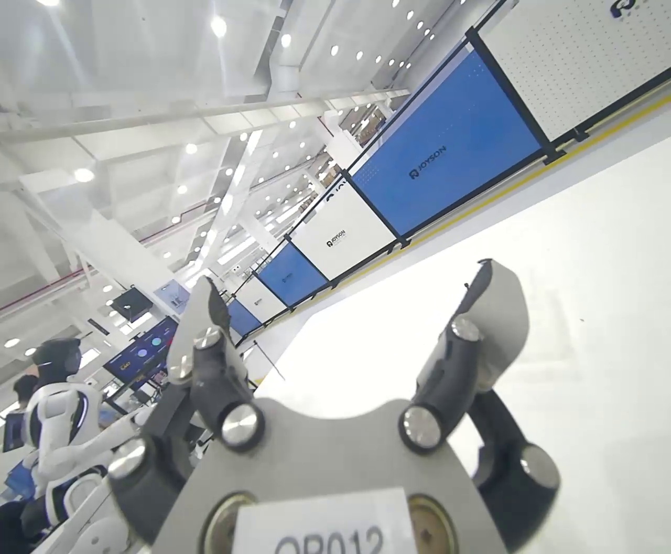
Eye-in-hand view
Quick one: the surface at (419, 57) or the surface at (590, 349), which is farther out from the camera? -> I'd go with the surface at (419, 57).
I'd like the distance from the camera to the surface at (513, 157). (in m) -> Estimated at 1.7 meters.
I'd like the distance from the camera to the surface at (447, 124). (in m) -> Estimated at 1.7 meters.
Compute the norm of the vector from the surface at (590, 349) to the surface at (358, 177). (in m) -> Around 2.2 meters, point to point.
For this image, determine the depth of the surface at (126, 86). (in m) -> 2.9 meters from the camera.
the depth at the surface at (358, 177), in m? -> I'd estimate 2.3 meters.
